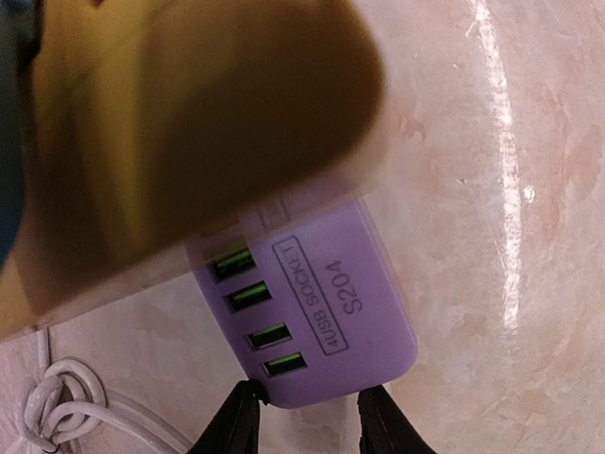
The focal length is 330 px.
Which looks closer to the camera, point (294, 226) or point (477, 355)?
point (294, 226)

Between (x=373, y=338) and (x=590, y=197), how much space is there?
0.314 feet

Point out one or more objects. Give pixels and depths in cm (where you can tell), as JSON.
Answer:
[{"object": "yellow adapter", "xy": [189, 123]}, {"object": "purple strip", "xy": [321, 312], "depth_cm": 8.1}]

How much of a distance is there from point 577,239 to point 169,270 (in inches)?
6.15

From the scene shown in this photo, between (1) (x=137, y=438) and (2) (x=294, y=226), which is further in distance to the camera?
(1) (x=137, y=438)

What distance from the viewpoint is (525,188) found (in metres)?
0.10

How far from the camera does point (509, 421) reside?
105mm

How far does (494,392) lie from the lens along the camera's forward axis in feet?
0.35

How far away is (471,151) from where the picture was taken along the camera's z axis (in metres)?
0.10

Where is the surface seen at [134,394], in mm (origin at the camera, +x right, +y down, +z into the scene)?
(-86, 85, 141)

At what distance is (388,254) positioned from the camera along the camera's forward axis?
0.11m

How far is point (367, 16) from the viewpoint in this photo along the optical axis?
9.8 centimetres

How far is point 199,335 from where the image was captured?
126mm

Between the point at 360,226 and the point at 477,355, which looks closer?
the point at 360,226

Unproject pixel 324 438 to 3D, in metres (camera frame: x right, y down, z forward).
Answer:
(0.009, 0.089, 0.122)

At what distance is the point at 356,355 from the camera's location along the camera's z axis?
0.08 meters

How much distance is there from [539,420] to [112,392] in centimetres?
21.0

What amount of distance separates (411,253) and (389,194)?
0.069 feet
